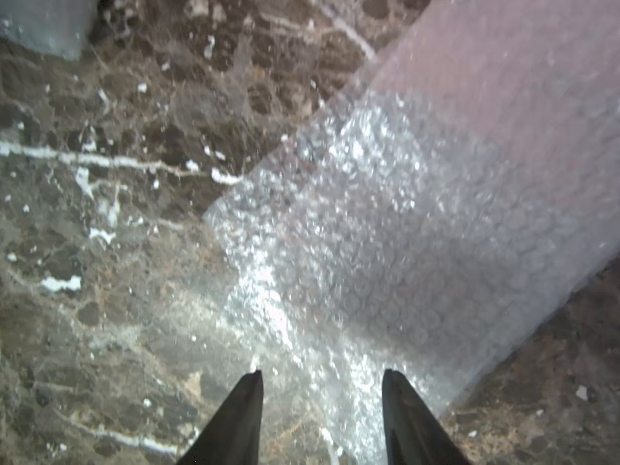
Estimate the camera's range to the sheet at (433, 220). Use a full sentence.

The range from the camera to the sheet at (433, 220) is 14.7 cm.

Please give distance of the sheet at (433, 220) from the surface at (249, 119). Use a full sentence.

The surface at (249, 119) lies at a distance from the sheet at (433, 220) of about 12.5 cm.

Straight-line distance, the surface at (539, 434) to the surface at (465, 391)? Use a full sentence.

The 3D distance between the surface at (539, 434) and the surface at (465, 391) comes to 4.3 cm.

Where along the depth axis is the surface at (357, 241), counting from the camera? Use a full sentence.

From the viewpoint of this photo, the surface at (357, 241) is 15.3 cm away.

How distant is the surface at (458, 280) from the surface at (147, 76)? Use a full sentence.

Between the surface at (147, 76) and the surface at (458, 280), the distance is 22.7 cm.

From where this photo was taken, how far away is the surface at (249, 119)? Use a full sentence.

The surface at (249, 119) lies at roughly 16.5 cm from the camera.

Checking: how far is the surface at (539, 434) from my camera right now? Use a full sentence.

From where the picture was taken, the surface at (539, 434) is about 13.6 cm away.

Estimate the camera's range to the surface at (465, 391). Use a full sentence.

In camera coordinates, the surface at (465, 391) has a depth of 14.2 cm.

